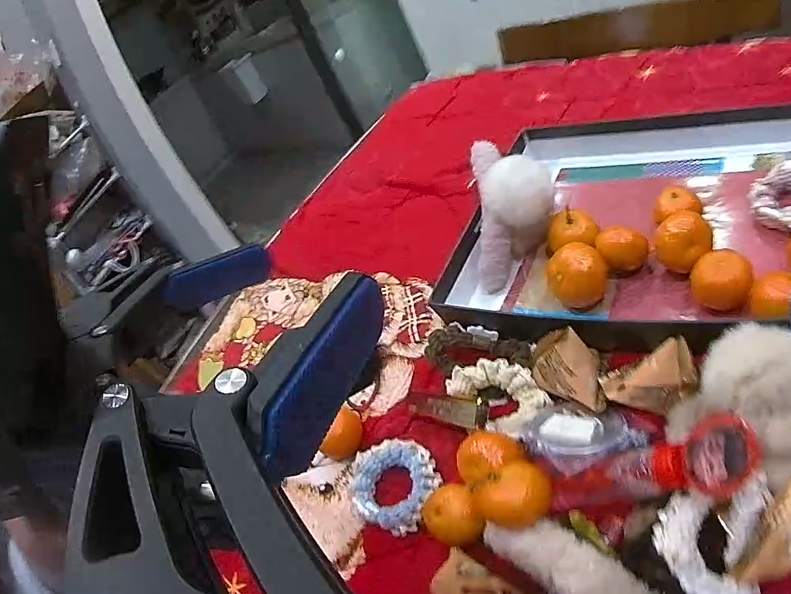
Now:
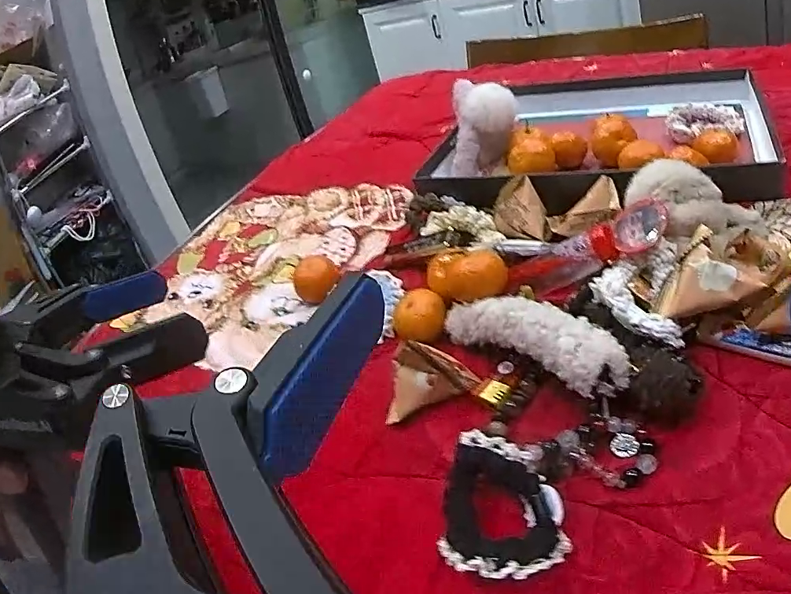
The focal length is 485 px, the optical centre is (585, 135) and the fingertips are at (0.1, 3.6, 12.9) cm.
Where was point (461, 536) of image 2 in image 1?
out of view
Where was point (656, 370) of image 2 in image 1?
out of view
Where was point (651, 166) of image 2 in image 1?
[736, 338]
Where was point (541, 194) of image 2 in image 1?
[590, 343]
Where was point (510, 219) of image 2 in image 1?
[553, 382]
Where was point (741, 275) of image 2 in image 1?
out of view
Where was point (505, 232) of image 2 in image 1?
[548, 392]
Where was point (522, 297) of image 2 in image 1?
[571, 532]
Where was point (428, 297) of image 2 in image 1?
[461, 505]
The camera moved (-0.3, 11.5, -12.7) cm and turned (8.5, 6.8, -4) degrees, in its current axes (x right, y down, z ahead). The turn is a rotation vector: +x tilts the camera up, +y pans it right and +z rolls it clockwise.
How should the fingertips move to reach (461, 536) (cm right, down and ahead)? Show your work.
In image 1: out of view, so can't triangulate
Estimated depth ≈ 14.6 cm
Right of the camera ≈ -5.2 cm
Down from the camera ≈ 16.8 cm
From the fingertips = (right, down, depth) − fingertips = (-5.2, 16.8, 14.6) − (0.1, 3.6, 12.9) = (-5.3, 13.2, 1.7) cm
Between the fingers? no
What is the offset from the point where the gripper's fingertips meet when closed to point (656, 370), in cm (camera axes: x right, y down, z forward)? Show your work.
In image 1: out of view, so can't triangulate
Estimated depth ≈ 20.3 cm
Right of the camera ≈ 3.3 cm
Down from the camera ≈ 10.8 cm
From the fingertips = (right, down, depth) − fingertips = (3.3, 10.8, 20.3) − (0.1, 3.6, 12.9) = (3.2, 7.2, 7.4) cm
Between the fingers? no
